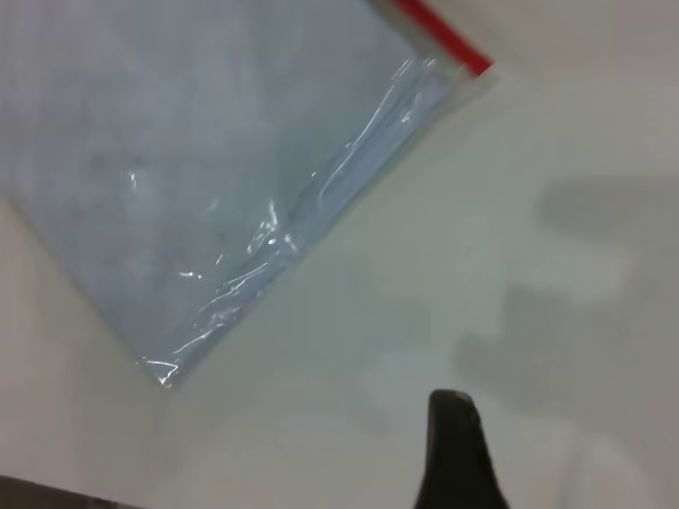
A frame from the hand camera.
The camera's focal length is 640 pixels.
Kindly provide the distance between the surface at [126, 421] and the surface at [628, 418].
0.251 meters
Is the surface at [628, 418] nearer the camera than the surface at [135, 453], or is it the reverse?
The surface at [628, 418]
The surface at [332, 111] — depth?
0.310 meters
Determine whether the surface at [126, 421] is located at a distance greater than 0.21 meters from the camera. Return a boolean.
True
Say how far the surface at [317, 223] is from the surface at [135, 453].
0.162 meters
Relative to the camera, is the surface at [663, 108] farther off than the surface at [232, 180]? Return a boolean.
False
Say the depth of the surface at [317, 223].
0.316 meters
